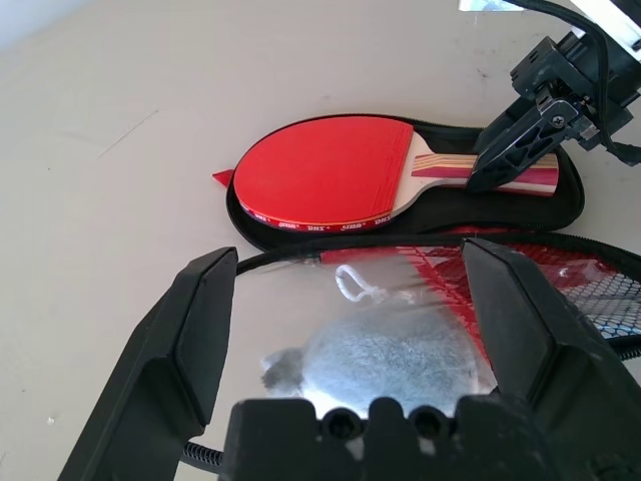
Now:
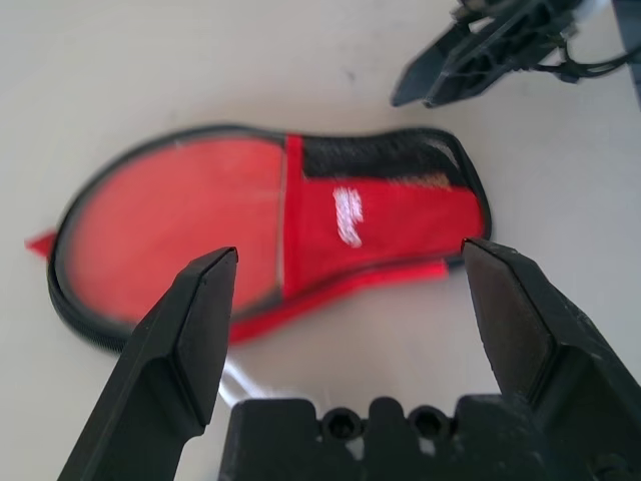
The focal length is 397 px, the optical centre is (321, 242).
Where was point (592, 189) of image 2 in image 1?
out of view
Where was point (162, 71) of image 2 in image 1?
[318, 64]
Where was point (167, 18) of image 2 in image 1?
[328, 19]
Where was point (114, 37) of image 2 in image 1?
[282, 34]
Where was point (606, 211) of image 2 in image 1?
out of view
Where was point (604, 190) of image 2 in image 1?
out of view
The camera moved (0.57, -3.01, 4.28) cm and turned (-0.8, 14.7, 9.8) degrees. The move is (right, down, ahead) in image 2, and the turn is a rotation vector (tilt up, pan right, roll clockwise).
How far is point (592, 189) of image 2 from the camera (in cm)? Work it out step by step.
Match in image 1: out of view, so can't triangulate
Depth ≈ 28.4 cm
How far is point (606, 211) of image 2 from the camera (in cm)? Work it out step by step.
Match in image 1: out of view, so can't triangulate
Depth ≈ 27.2 cm
